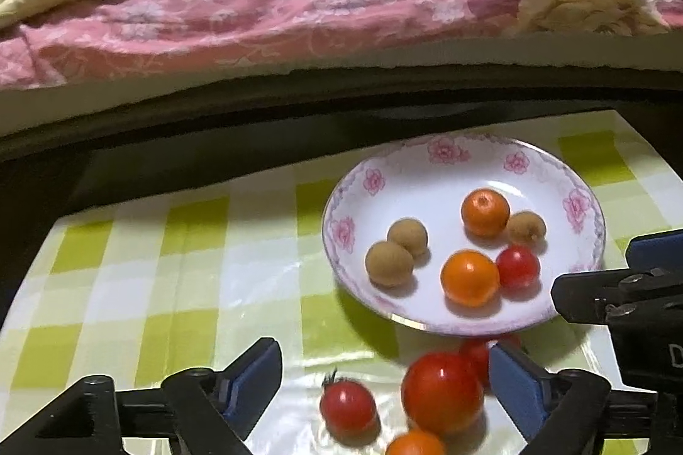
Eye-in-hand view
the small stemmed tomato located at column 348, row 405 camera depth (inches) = 9
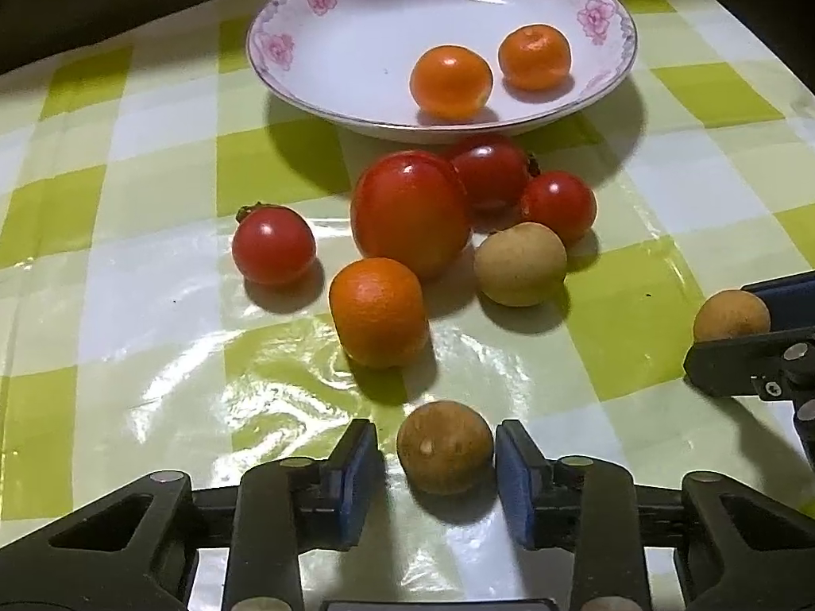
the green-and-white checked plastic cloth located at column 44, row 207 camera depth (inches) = 9
